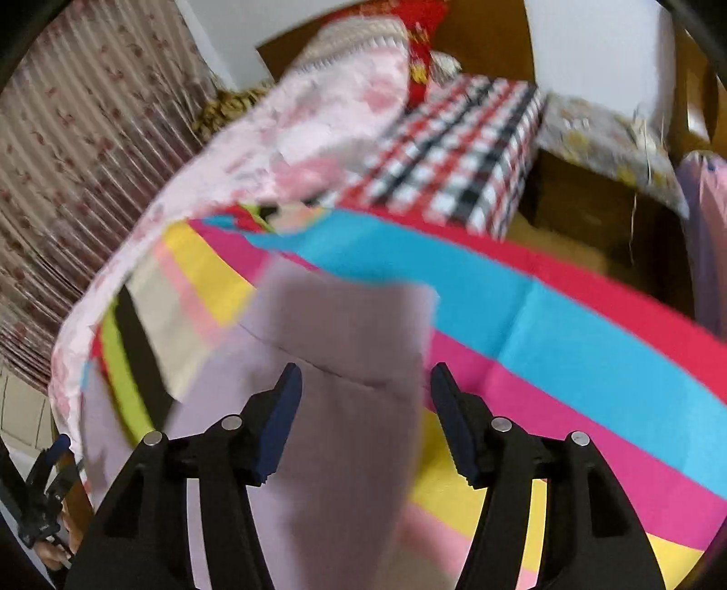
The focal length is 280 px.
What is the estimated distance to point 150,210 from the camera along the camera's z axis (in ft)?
2.45

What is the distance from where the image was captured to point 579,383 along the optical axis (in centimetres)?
12.1

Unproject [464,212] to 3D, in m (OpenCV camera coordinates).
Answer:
(0.178, -0.159, 0.471)

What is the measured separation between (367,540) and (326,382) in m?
0.10

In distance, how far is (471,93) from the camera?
0.71m

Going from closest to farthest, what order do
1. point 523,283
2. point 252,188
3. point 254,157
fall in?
1. point 523,283
2. point 252,188
3. point 254,157

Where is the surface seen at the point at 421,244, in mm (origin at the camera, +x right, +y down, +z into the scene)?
(42, -42, 207)

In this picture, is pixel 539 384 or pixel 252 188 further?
pixel 252 188

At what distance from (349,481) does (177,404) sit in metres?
0.16

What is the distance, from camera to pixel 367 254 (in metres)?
0.22

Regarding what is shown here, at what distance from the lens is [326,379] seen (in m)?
0.16

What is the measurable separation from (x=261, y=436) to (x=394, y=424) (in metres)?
0.08

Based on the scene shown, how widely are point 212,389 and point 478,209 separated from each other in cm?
49.2

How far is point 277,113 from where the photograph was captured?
89.0cm

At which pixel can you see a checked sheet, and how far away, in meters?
(454, 136), 0.597 meters

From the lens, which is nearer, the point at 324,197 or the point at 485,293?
the point at 485,293

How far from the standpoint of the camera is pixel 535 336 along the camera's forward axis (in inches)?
5.73

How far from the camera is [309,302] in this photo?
193mm
